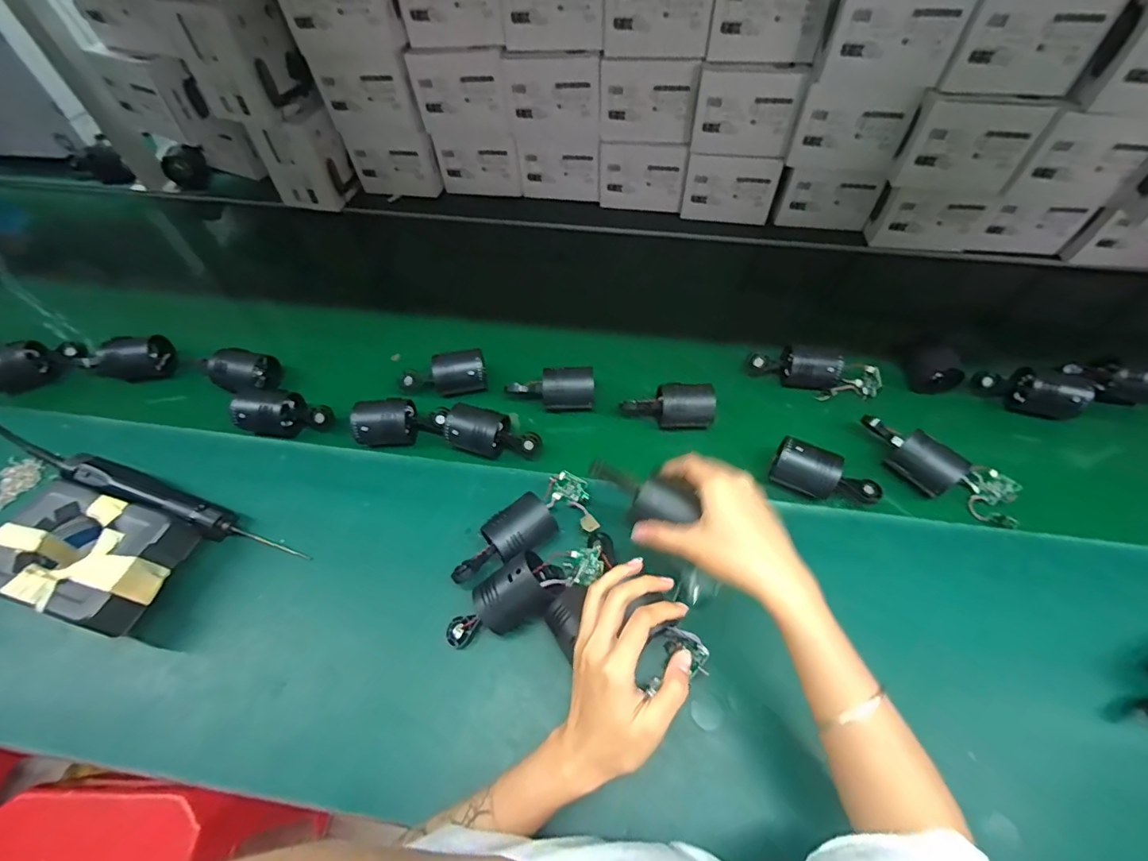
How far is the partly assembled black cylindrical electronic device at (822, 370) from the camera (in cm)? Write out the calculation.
Opposite edges: (755, 352), (876, 396)
True size ≈ 17.2 cm
Size in pixels = sqrt((876 - 755)^2 + (396 - 352)^2) = 129 px
Focal length ≈ 490 px
Distance from the camera = focal length * true size / size in pixels = 490 * 17.2 / 129 = 65.3 cm
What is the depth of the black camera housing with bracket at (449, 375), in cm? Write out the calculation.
Opposite edges: (399, 381), (486, 369)
True size ≈ 11.7 cm
Size in pixels = sqrt((486 - 399)^2 + (381 - 369)^2) = 88 px
Distance from the camera = focal length * true size / size in pixels = 490 * 11.7 / 88 = 65.1 cm
